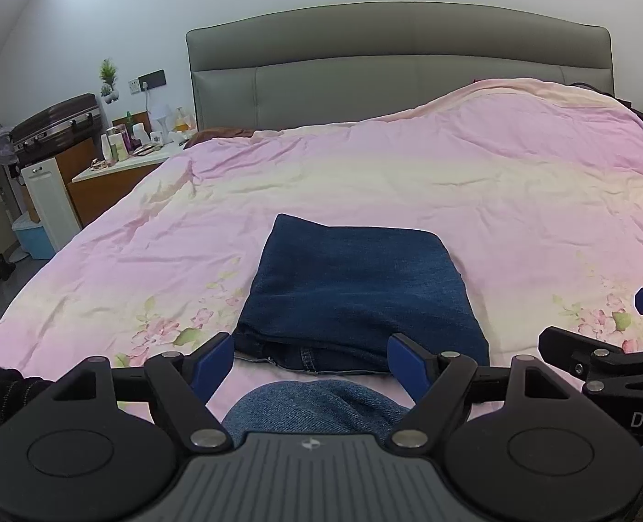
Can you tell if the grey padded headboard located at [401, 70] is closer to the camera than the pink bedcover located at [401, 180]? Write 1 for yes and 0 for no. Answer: 0
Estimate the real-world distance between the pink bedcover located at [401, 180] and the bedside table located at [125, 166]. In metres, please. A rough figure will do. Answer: 1.20
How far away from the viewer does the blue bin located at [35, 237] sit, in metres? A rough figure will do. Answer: 1.72
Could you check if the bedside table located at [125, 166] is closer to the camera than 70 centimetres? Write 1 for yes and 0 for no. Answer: 0
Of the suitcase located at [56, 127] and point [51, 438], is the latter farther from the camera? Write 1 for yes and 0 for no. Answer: 0
